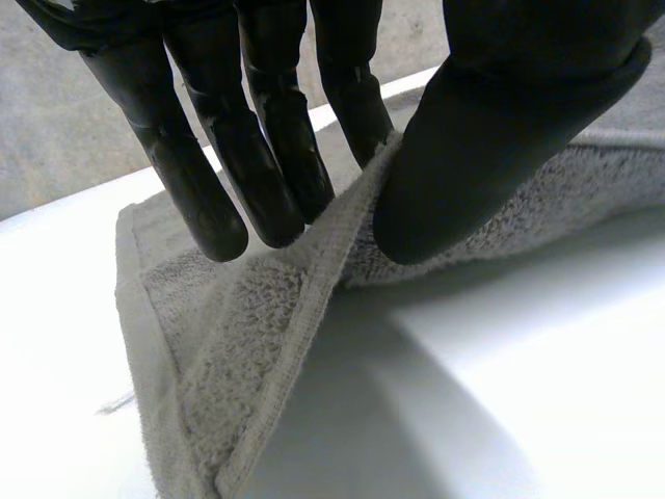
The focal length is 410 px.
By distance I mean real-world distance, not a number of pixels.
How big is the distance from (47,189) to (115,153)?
116 mm

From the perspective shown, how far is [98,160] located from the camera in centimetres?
63.6

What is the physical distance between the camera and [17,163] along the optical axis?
1.967 ft

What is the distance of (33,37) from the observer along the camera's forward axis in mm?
555

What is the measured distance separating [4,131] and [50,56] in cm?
12.7

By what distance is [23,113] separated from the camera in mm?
581

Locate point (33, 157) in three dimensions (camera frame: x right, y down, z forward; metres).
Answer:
(-0.448, -0.143, 0.604)

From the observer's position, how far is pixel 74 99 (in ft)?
1.953

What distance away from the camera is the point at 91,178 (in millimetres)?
641

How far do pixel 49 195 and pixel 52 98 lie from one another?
147 mm

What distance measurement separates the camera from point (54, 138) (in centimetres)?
60.5

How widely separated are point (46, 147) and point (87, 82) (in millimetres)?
115

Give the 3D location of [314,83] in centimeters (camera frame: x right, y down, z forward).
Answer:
(-3.3, -29.5, 70.9)

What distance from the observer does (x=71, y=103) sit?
0.597m

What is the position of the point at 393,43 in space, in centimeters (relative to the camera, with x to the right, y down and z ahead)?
(10.8, -37.8, 73.1)

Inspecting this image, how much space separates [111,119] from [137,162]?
7.3 cm

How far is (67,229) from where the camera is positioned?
0.460 meters
